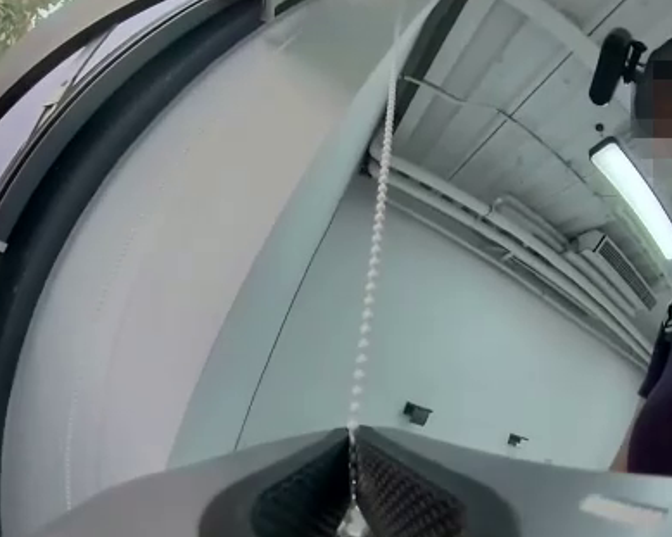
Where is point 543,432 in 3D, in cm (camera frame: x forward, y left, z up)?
(180.0, -202.7, -154.9)

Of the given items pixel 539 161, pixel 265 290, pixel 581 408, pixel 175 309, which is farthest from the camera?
pixel 581 408

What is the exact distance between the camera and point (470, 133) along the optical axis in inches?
63.79

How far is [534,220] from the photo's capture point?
184.8cm

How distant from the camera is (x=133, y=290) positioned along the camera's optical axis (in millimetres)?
233

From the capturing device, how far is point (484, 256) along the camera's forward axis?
6.986ft

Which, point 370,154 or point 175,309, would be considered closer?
point 175,309

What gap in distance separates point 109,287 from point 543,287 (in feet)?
9.92

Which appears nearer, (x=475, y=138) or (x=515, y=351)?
(x=475, y=138)

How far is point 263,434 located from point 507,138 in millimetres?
2540

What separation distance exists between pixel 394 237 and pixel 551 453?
106.59 inches

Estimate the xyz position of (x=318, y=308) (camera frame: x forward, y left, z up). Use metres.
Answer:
(1.780, 0.121, -0.272)

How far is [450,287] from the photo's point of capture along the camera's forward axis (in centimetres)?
204.2

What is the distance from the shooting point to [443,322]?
1939 mm

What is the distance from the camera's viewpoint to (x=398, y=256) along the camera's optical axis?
2.03m

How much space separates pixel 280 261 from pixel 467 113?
69.84 inches

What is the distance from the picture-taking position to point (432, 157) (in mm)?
1950
